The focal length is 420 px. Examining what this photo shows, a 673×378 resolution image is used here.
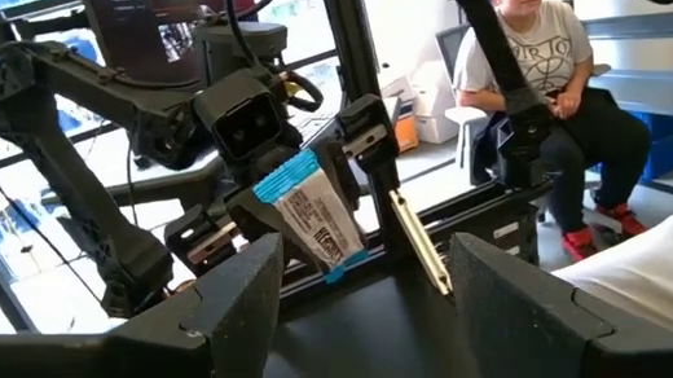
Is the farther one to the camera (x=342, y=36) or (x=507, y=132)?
(x=507, y=132)

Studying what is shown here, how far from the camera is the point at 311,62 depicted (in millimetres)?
2993

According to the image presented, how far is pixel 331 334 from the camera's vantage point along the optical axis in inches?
20.48

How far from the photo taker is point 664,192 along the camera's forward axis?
1977 millimetres

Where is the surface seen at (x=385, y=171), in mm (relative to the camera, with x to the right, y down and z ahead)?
(65, -24, 577)

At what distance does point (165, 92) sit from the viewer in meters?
0.399

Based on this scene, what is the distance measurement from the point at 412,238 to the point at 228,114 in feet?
1.176

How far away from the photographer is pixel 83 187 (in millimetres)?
486

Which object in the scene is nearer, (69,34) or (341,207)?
(341,207)

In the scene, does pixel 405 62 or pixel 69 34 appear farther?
pixel 405 62

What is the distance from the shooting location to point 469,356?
444 mm

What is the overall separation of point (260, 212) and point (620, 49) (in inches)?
104.43

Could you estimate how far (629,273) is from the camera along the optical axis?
67.9 centimetres

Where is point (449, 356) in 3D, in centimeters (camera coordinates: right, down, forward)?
(11.9, 17.7, 45.1)

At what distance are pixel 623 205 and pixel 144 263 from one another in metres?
1.894

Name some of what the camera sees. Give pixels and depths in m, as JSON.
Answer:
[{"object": "table", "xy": [375, 352], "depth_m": 0.477}]

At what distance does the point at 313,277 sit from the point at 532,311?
1.812 ft

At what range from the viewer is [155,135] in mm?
380
